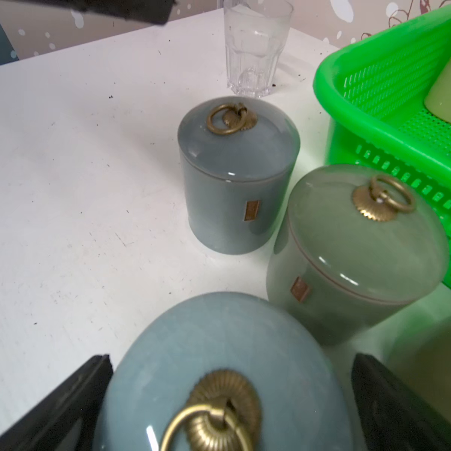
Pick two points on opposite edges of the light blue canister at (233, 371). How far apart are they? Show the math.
Real size ~ 7.2 cm
Edge pixels: (115, 371), (332, 371)
Apparent size = 332 - 115 = 217 px
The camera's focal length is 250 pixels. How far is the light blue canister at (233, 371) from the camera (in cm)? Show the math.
Distance from the camera = focal length * real size / apparent size = 250 * 7.2 / 217 = 8.3 cm
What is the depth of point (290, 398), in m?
0.076
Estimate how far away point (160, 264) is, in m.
0.201
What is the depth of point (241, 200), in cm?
15.5
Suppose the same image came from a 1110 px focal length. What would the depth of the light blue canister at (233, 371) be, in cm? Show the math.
Distance from the camera = focal length * real size / apparent size = 1110 * 7.2 / 217 = 36.8 cm
